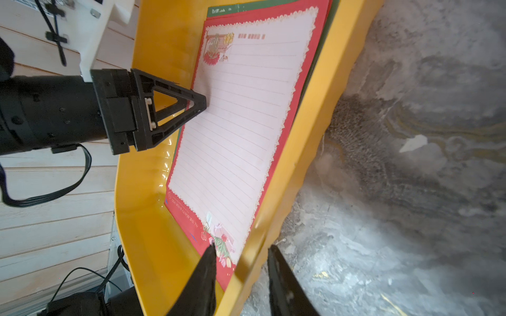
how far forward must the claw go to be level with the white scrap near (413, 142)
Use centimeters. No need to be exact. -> 3 centimeters.
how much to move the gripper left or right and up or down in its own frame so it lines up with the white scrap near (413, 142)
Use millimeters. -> Right 96 millimeters, then up 49 millimeters.
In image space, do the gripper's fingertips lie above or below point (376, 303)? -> Above.
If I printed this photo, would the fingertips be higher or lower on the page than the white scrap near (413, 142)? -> Lower.
